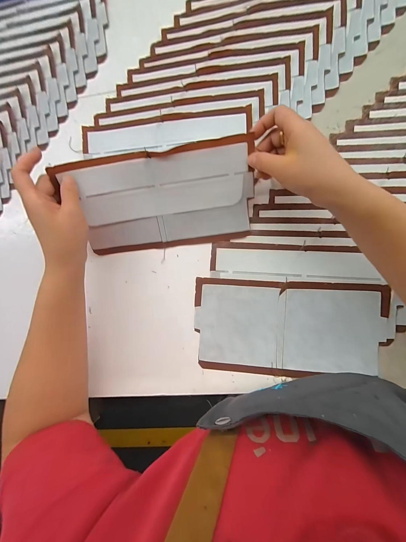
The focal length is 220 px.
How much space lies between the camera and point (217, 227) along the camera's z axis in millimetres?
314

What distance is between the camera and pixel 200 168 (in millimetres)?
277

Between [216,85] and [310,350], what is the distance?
1.234ft

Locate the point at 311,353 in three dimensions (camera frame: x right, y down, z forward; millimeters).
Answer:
(140, 107, 291)

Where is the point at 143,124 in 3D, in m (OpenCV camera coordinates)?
(-0.086, -0.210, 0.321)

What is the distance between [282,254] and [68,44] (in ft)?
1.452

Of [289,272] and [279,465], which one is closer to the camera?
[279,465]

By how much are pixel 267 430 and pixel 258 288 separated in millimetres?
159

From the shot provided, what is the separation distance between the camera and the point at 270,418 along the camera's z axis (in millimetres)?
198

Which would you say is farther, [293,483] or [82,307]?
[82,307]

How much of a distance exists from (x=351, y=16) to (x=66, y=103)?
412 millimetres

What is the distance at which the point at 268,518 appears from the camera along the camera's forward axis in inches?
5.58

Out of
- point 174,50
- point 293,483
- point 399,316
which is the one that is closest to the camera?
point 293,483

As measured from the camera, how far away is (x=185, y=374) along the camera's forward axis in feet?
1.021

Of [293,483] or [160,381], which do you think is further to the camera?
[160,381]

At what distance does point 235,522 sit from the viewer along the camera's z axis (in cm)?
14.4

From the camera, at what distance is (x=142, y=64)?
1.074 ft

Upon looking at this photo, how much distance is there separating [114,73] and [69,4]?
129mm

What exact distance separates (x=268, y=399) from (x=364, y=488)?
8.5cm

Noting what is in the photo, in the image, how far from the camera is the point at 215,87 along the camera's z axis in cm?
30.7

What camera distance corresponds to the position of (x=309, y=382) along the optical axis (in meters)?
0.236

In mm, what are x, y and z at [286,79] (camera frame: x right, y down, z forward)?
(112, -255, 300)

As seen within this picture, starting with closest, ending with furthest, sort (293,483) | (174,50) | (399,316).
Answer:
(293,483)
(399,316)
(174,50)
